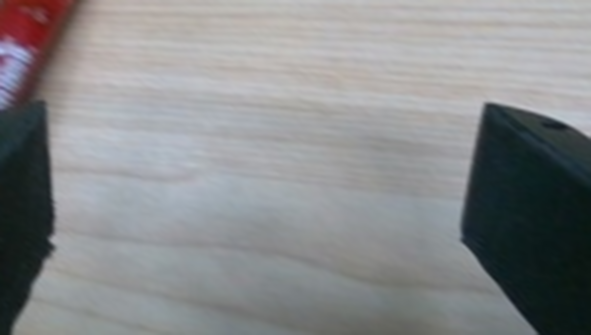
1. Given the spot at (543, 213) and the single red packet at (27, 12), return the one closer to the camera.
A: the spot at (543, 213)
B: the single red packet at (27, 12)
A: the spot at (543, 213)
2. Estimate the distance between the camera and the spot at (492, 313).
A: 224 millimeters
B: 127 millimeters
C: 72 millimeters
B: 127 millimeters
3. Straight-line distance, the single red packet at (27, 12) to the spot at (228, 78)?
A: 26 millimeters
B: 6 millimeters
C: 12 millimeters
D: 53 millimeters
D: 53 millimeters
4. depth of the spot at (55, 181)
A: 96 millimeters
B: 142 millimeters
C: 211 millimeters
B: 142 millimeters
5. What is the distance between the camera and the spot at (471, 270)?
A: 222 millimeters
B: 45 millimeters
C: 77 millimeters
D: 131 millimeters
D: 131 millimeters
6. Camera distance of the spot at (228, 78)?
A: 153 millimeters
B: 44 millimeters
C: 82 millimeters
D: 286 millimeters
A: 153 millimeters
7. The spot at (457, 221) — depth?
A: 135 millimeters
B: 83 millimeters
A: 135 millimeters
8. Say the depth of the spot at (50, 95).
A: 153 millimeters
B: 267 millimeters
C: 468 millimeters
A: 153 millimeters
